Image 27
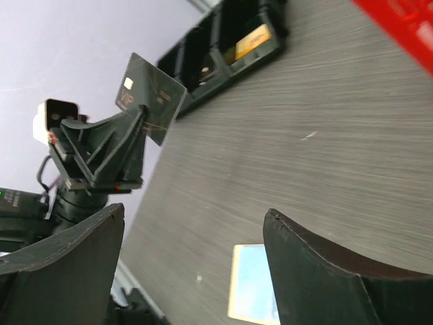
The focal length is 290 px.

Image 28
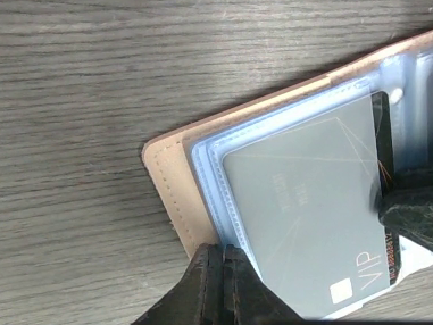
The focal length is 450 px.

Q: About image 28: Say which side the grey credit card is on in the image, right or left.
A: right
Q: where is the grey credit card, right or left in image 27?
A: left
